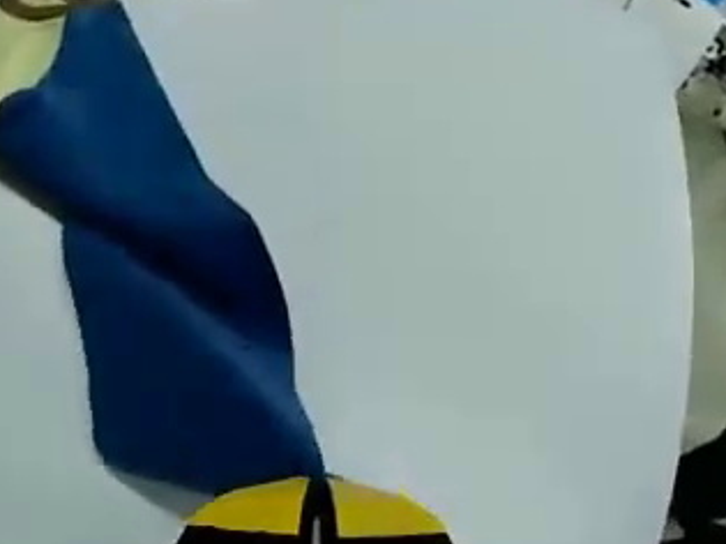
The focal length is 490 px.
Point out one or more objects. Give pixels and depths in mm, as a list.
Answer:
- garment [12, 116]: 206 mm

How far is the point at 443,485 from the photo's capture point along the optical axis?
0.632ft

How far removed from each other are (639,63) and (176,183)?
0.60 m

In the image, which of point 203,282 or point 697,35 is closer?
point 203,282

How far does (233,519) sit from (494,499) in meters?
0.14

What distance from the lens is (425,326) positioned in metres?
0.23

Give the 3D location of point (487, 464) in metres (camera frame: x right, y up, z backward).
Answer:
(0.057, -0.086, -0.203)

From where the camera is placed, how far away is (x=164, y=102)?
266 mm

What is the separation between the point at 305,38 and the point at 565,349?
29.0 cm

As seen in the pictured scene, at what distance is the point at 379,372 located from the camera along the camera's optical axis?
21.5 centimetres

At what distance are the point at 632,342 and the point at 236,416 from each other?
23.5 centimetres

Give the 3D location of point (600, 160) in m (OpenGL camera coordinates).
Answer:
(0.197, 0.089, -0.363)

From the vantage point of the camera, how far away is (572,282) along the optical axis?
278 mm

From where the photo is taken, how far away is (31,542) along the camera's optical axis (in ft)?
0.41

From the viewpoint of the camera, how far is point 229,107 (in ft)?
0.94

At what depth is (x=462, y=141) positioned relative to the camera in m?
0.32
